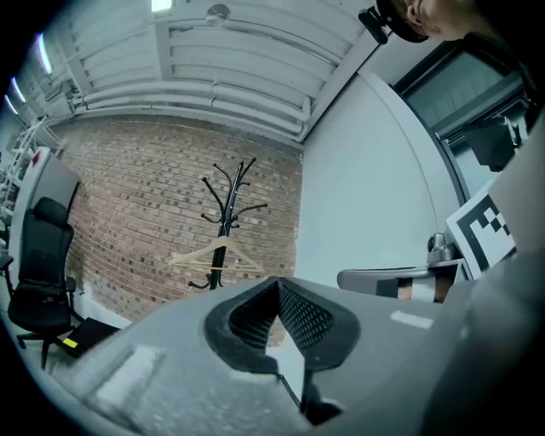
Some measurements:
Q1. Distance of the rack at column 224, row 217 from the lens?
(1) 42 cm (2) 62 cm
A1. 2

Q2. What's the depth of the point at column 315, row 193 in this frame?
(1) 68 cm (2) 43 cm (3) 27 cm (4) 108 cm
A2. 4

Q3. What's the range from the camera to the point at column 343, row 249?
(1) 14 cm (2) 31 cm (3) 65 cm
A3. 3

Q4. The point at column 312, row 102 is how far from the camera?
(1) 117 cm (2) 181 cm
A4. 1

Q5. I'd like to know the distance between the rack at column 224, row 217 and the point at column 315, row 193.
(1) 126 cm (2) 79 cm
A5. 2

